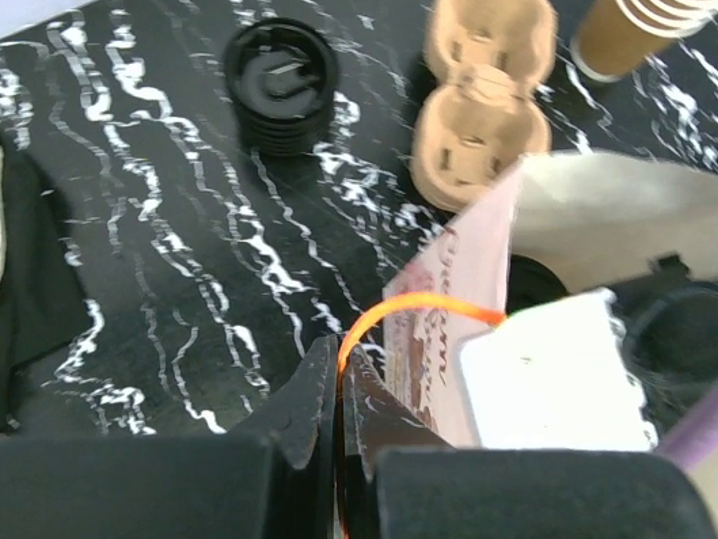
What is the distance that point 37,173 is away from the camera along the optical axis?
446mm

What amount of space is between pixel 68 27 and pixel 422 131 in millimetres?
335

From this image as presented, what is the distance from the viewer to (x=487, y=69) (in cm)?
44.6

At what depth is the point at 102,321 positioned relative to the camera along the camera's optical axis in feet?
1.403

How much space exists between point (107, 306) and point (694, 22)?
53.6 cm

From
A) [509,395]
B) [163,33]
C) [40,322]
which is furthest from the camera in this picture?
[163,33]

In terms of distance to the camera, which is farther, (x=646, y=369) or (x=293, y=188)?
(x=293, y=188)

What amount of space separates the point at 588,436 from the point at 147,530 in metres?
0.165

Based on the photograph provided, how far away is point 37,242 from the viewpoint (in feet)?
1.348

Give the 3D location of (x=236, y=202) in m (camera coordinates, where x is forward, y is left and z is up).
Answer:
(0.464, 0.107, 0.058)

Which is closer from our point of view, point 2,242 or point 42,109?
point 2,242

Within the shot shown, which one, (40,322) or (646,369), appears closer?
(646,369)

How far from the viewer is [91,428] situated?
40.9 cm

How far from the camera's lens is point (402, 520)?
0.103 feet

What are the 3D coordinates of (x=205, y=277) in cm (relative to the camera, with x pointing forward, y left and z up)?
(44.7, 13.0, -0.7)

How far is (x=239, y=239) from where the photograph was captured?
458 mm

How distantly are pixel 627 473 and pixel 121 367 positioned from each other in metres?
0.447

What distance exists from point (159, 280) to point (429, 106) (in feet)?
0.873

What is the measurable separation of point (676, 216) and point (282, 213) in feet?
1.021

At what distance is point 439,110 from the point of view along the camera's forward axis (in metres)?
0.444

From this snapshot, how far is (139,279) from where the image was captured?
0.439m

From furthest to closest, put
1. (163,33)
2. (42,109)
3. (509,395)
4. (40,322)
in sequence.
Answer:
(163,33), (42,109), (40,322), (509,395)

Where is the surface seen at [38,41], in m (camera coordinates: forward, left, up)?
(0.471, 0.287, 0.204)
